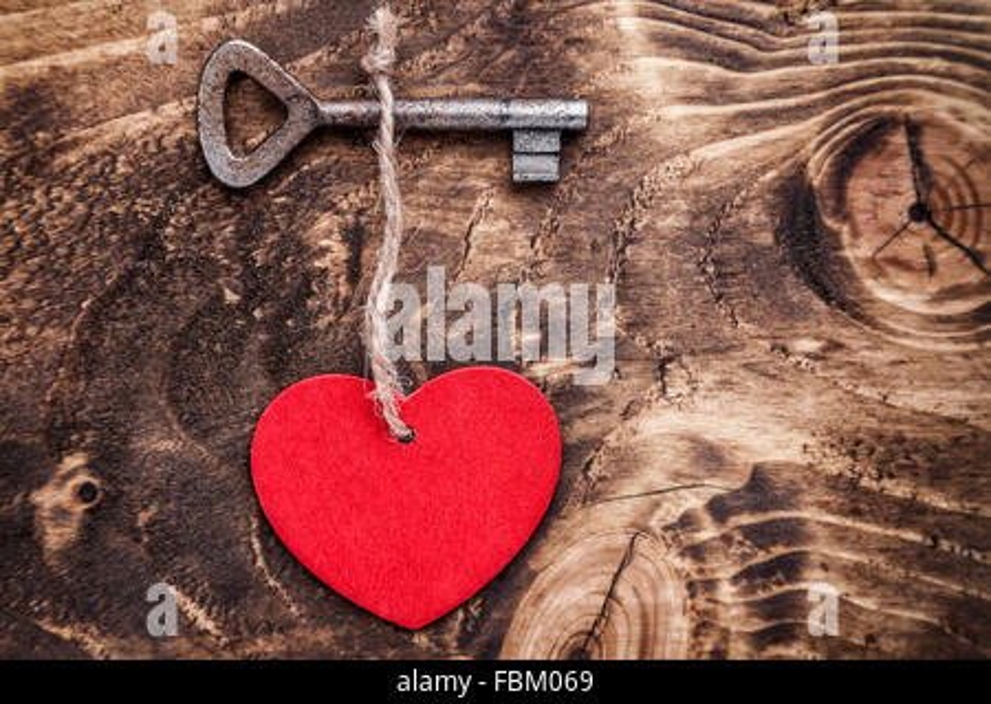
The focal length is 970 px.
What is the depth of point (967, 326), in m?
0.19
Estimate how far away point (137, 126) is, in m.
0.18
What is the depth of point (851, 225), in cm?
18.6
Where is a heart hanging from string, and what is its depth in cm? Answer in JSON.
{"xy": [406, 454], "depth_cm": 18.4}
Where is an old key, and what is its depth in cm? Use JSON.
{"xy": [366, 115], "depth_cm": 17.9}
